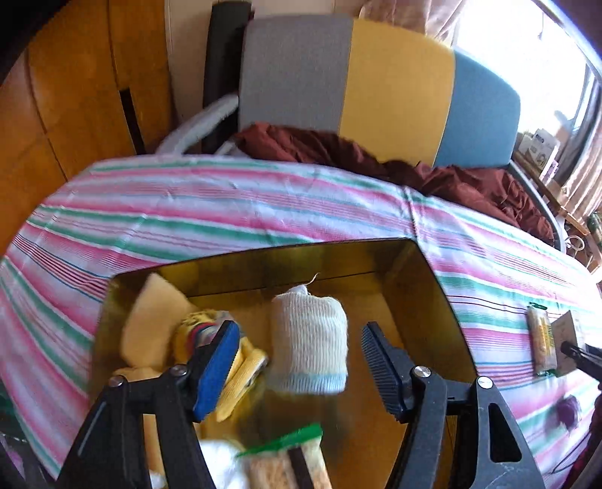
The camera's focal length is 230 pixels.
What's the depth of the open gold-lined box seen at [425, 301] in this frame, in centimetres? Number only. 16.9
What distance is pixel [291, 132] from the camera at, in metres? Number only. 0.405
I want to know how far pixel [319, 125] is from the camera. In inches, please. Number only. 27.5
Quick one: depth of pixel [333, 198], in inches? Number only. 11.2
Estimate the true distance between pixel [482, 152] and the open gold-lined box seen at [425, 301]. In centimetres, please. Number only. 87.4
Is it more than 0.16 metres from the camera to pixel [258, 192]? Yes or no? Yes.
